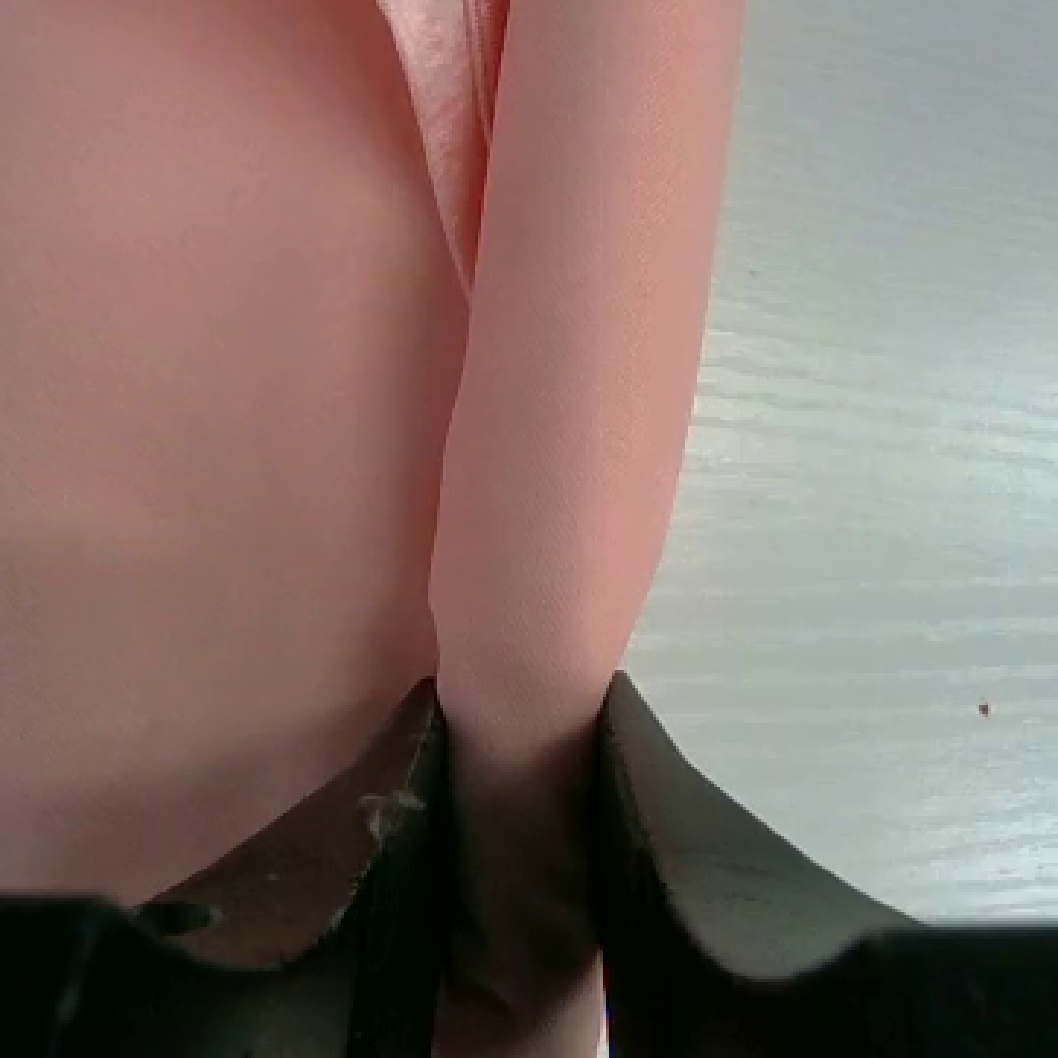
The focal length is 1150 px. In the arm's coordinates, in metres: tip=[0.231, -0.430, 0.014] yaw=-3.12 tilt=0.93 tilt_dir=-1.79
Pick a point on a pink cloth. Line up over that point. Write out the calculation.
Pink cloth: at (144, 284)
Spot straight below the gripper: (513, 701)
Offset right in the image ≈ -0.046 m
Offset up in the image ≈ 0.053 m
Image right, in the arm's axes = (cos(yaw), sin(yaw)) = (cos(-3.12), sin(-3.12)) = (-1.000, -0.022)
Image up, in the arm's axes = (-sin(yaw), cos(yaw)) = (0.022, -1.000)
Move = offset right × image right + offset up × image up = -0.046 × (-1.000, -0.022) + 0.053 × (0.022, -1.000) = (0.047, -0.052) m
Target = tip + move = (0.231, -0.430) + (0.047, -0.052) = (0.278, -0.482) m
Distance to move = √(0.047² + (-0.052)²) = 0.070 m
Already lined up (within 0.02 m)? 0.070 ≥ 0.02, so no
